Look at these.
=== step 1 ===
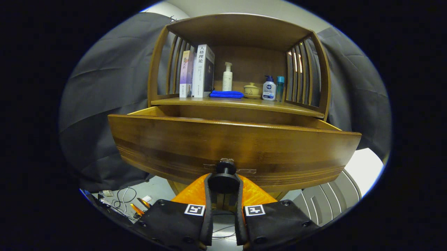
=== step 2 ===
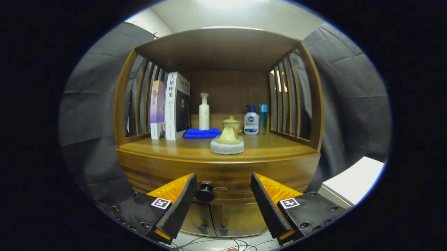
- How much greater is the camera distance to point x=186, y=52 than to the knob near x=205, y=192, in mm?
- around 150 millimetres
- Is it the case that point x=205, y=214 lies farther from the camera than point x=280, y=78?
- no
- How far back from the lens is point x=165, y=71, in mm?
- around 455 millimetres
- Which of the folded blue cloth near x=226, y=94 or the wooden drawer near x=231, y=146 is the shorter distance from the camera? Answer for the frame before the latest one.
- the wooden drawer
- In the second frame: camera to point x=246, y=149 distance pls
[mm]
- around 267 millimetres
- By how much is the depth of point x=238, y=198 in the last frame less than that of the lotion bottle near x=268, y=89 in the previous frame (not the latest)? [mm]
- 263 millimetres
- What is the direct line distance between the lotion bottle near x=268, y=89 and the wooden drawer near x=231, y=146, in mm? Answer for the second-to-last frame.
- around 456 millimetres
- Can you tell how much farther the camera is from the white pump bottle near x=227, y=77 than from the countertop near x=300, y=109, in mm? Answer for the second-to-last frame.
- around 198 millimetres
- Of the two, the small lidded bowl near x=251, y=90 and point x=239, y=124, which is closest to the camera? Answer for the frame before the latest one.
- point x=239, y=124
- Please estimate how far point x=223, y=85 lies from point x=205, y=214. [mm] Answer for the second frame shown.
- around 621 millimetres
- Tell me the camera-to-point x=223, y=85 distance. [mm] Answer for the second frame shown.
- around 541 millimetres
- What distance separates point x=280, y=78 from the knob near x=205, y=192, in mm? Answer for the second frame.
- around 506 millimetres
